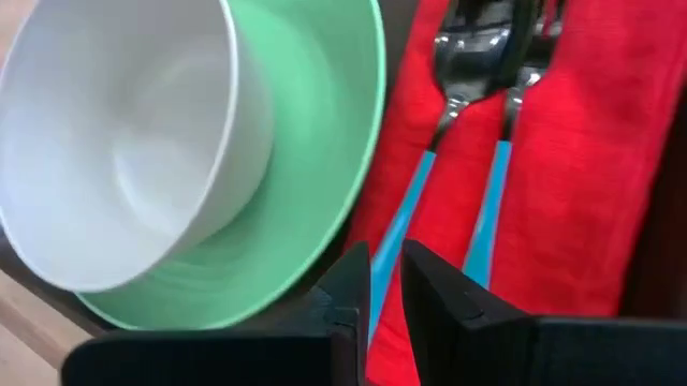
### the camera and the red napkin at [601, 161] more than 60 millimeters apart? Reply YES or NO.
YES

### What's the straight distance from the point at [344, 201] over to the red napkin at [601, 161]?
108 millimeters

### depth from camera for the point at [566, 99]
151 millimeters

